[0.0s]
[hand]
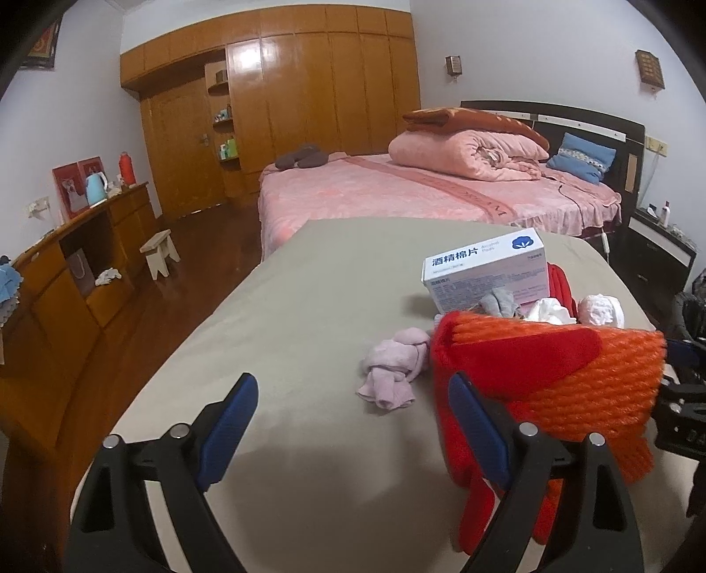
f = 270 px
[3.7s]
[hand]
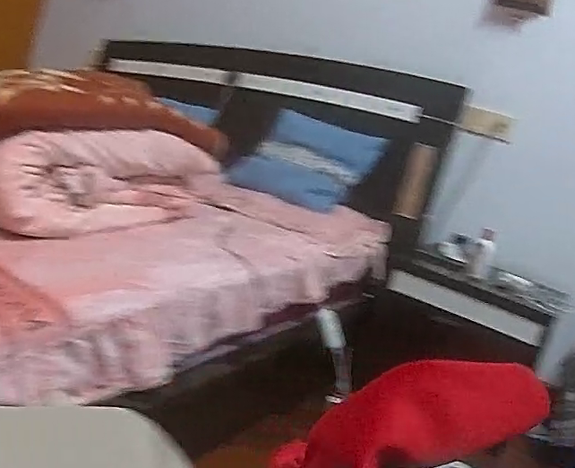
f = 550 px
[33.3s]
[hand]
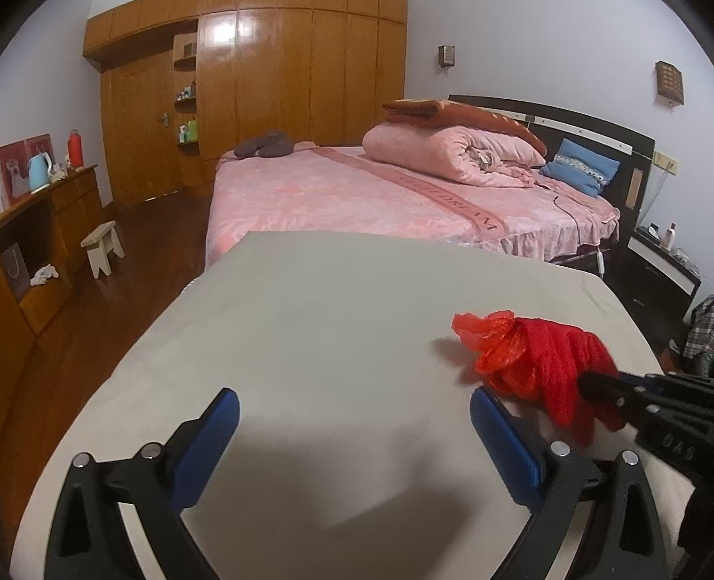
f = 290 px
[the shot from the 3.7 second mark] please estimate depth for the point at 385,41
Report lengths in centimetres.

193.5

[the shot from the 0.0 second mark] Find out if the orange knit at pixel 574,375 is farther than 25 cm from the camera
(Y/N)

N

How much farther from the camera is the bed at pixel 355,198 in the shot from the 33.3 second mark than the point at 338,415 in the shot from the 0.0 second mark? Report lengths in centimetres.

56.2

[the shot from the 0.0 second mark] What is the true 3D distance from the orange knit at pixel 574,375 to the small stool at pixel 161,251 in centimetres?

205.6

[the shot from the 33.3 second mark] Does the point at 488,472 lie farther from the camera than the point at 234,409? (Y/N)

Y

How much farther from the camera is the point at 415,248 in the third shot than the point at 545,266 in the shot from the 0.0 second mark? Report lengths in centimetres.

18.9

